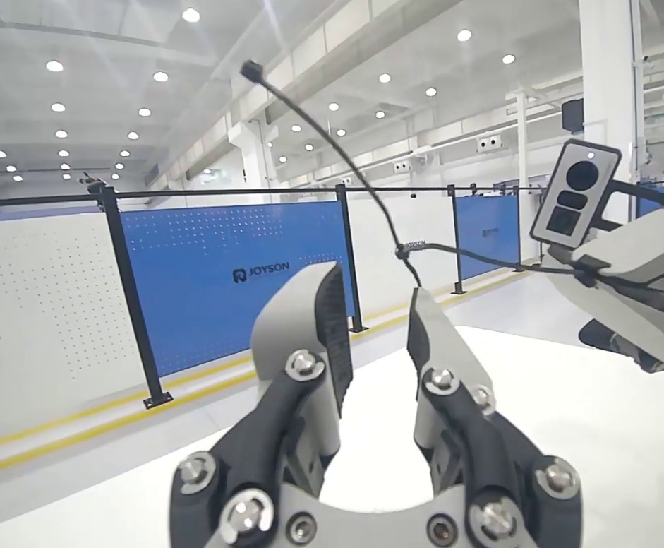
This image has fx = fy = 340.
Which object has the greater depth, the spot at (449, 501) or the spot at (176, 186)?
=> The spot at (176, 186).
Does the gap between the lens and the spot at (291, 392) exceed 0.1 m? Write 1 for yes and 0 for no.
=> 0
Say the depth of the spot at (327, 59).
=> 4.92 m.
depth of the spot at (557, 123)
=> 4.91 m.
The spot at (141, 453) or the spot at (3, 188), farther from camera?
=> The spot at (3, 188).
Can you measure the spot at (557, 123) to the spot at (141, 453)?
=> 6.32 m.
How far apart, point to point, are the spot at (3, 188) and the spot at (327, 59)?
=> 5.60 m.
